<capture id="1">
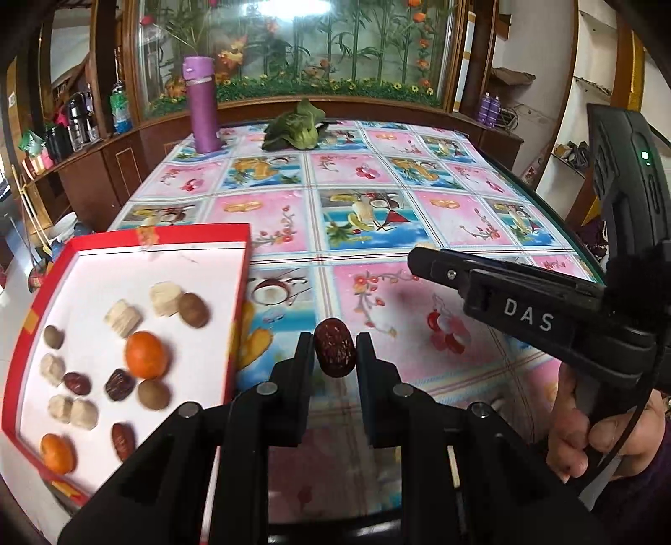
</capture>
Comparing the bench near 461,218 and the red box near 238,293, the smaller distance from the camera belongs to the red box.
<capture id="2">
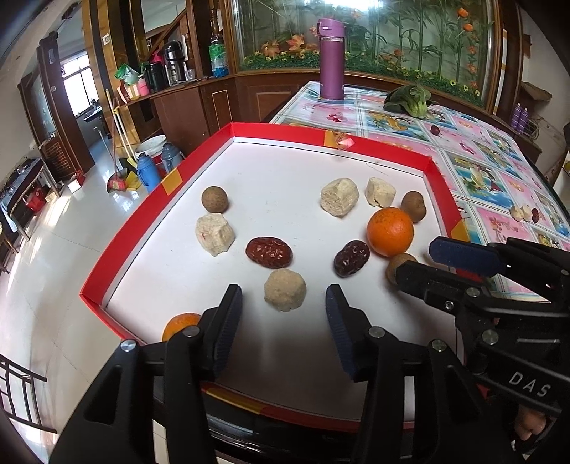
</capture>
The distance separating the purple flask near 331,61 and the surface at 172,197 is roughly 19.1 in.
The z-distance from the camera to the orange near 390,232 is 5.0 in.
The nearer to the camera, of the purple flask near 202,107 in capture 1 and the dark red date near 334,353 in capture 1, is the dark red date.
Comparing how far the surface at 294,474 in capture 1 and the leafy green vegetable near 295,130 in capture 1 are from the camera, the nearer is the surface at 294,474 in capture 1.
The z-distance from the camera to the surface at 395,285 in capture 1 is 9.3 in.
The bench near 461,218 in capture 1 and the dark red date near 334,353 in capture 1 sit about 12.2 in from each other.
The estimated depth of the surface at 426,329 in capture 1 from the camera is 8.0 in.
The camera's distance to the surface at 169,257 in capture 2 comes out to 6.1 in.
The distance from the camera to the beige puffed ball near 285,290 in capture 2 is 4.7 in.
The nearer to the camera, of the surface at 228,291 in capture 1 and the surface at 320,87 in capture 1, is the surface at 228,291 in capture 1.
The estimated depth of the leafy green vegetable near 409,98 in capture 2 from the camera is 14.3 in.
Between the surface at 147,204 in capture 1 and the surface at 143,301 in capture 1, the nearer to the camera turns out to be the surface at 143,301 in capture 1.
